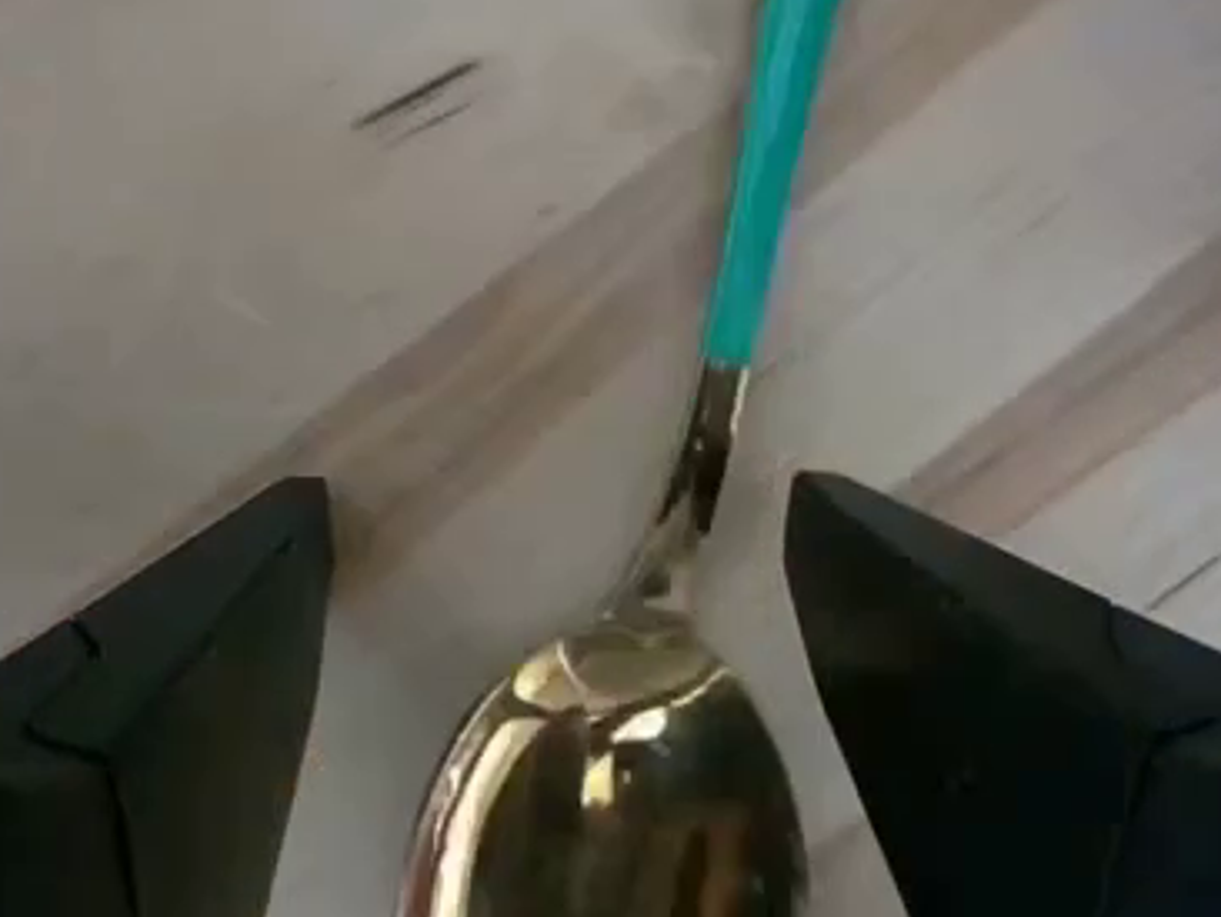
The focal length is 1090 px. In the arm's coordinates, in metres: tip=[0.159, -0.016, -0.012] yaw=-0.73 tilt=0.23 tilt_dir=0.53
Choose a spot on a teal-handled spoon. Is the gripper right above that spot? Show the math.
Teal-handled spoon: pixel (698, 525)
Going straight down, the gripper lands at: (577, 523)
Gap right in the image: about 0.013 m
Gap up in the image: about -0.001 m
Image right, in the arm's axes = (cos(yaw), sin(yaw)) = (cos(-0.73), sin(-0.73)) = (0.745, -0.667)
Image up, in the arm's axes = (-sin(yaw), cos(yaw)) = (0.667, 0.745)
Move = gap right * image right + gap up * image up = 0.013 * (0.745, -0.667) + (-0.001) * (0.667, 0.745) = (0.009, -0.009) m
New position = tip + move = (0.159, -0.016) + (0.009, -0.009) = (0.168, -0.025) m
Length of the move = sqrt(0.009^2 + (-0.009)^2) = 0.013 m
Lined up (within 0.02 m)? 0.013 < 0.02, so yes
